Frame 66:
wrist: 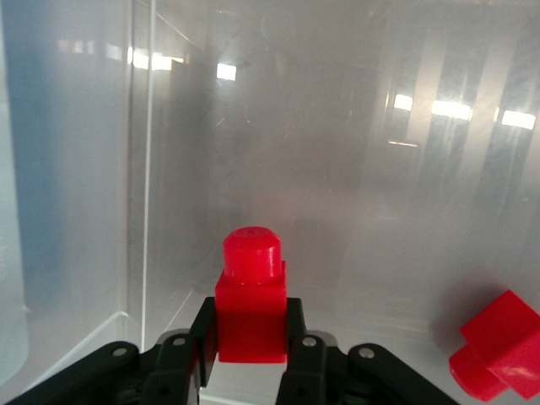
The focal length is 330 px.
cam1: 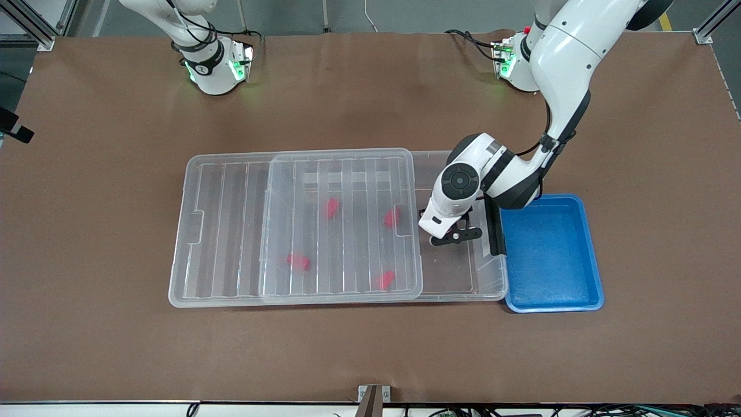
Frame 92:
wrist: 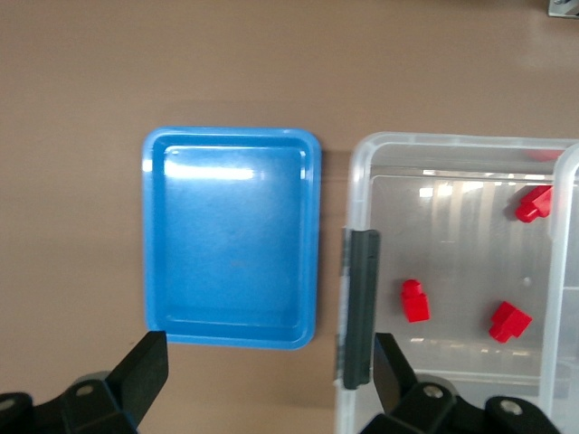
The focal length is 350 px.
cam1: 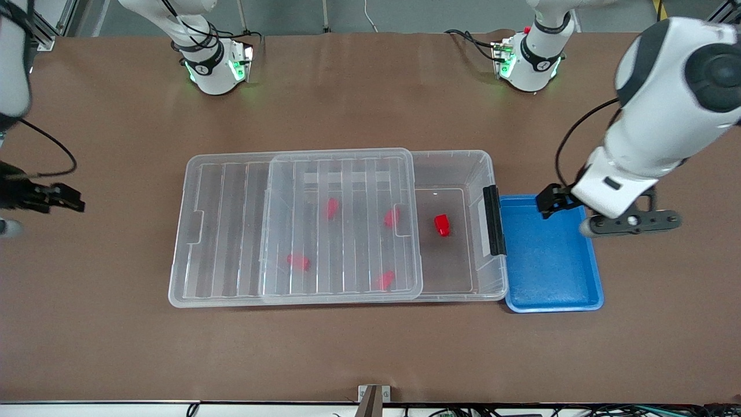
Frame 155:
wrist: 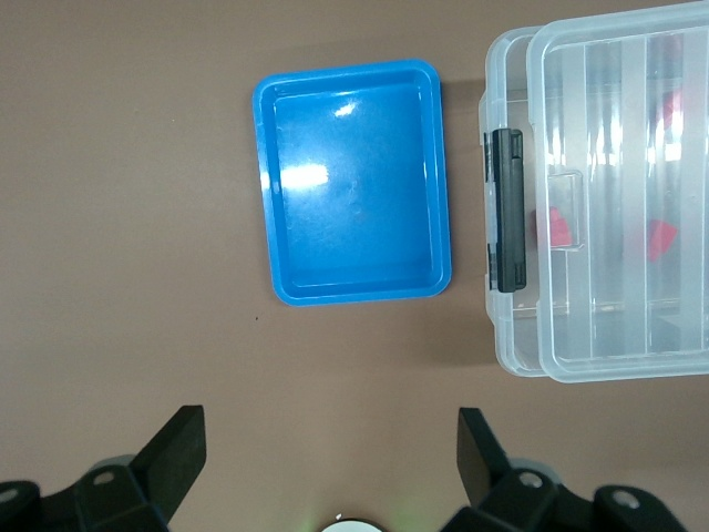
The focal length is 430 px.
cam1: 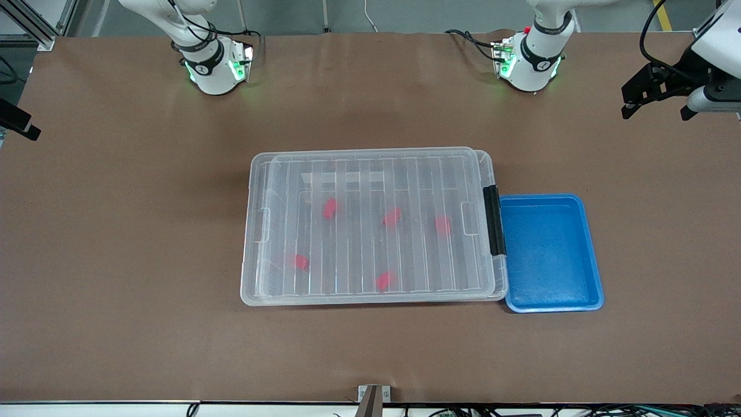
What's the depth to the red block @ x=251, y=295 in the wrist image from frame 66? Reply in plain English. The red block @ x=251, y=295 in the wrist image from frame 66 has a depth from the camera of 141 millimetres.
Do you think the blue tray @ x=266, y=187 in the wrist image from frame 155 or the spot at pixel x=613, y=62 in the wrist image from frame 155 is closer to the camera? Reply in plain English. In the comparison between the blue tray @ x=266, y=187 in the wrist image from frame 155 and the spot at pixel x=613, y=62 in the wrist image from frame 155, the closer to the camera is the spot at pixel x=613, y=62 in the wrist image from frame 155.
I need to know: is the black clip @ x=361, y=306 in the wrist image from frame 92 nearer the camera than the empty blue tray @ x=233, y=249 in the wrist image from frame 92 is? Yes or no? yes
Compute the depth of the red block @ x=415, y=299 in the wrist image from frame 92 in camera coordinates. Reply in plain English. By my estimate, the red block @ x=415, y=299 in the wrist image from frame 92 is 511 millimetres from the camera.
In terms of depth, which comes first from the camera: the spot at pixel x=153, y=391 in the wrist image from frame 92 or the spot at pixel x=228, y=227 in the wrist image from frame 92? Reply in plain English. Between the spot at pixel x=153, y=391 in the wrist image from frame 92 and the spot at pixel x=228, y=227 in the wrist image from frame 92, the one closer to the camera is the spot at pixel x=153, y=391 in the wrist image from frame 92.
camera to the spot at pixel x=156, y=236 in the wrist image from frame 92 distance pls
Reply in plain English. The camera sees the spot at pixel x=156, y=236 in the wrist image from frame 92 at a depth of 542 millimetres.
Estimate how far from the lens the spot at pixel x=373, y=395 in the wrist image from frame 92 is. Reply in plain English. The spot at pixel x=373, y=395 in the wrist image from frame 92 lies at roughly 469 millimetres from the camera.
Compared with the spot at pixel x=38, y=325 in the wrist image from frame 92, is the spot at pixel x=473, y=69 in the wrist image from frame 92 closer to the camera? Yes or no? yes
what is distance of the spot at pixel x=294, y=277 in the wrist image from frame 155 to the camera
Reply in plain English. The spot at pixel x=294, y=277 in the wrist image from frame 155 has a depth from the camera of 665 millimetres.
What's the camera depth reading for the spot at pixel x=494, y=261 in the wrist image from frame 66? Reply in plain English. The spot at pixel x=494, y=261 in the wrist image from frame 66 lies at roughly 183 millimetres from the camera.
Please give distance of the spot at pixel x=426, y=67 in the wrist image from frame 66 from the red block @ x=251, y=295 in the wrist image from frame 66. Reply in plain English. The spot at pixel x=426, y=67 in the wrist image from frame 66 and the red block @ x=251, y=295 in the wrist image from frame 66 sit about 138 millimetres from each other.
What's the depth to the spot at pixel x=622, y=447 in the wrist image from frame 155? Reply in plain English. The spot at pixel x=622, y=447 in the wrist image from frame 155 is at a depth of 685 millimetres.
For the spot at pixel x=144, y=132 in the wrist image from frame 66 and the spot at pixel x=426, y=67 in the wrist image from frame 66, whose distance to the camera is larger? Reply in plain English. Comparing how far the spot at pixel x=144, y=132 in the wrist image from frame 66 and the spot at pixel x=426, y=67 in the wrist image from frame 66 are from the camera, the farther is the spot at pixel x=144, y=132 in the wrist image from frame 66.
